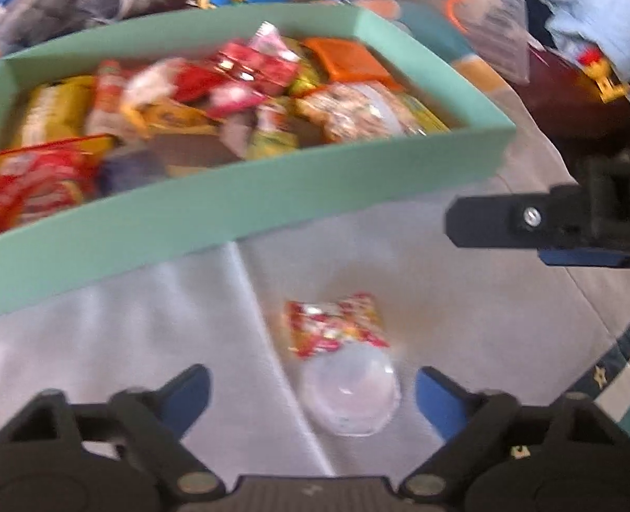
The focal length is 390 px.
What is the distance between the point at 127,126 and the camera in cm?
24.6

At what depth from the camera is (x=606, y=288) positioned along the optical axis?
259 mm

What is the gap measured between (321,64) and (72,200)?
25.3 centimetres

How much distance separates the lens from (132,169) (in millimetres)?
217

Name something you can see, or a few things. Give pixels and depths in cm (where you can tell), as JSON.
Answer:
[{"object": "red snack packet", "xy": [336, 327], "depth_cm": 19.0}, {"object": "cloth", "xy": [46, 359], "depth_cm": 16.1}, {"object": "clear cup", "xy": [349, 397]}, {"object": "teal box", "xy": [224, 213], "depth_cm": 19.7}]

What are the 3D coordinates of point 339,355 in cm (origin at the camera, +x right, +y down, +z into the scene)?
(1.2, 4.8, 18.2)

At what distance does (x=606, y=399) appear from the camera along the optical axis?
19.5cm

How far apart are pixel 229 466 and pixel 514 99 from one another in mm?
492

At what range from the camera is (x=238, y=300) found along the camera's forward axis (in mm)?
201

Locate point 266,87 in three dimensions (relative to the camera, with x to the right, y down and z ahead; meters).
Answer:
(-0.038, -0.136, 0.290)

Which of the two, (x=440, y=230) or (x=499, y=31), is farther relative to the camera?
(x=499, y=31)

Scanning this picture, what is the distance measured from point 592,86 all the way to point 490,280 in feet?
3.367

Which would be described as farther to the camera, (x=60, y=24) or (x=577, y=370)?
(x=60, y=24)

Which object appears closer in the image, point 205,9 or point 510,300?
point 510,300

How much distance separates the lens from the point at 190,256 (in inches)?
8.34

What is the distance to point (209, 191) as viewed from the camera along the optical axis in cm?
17.9

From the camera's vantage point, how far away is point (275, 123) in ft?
0.741

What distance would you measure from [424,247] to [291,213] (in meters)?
0.089
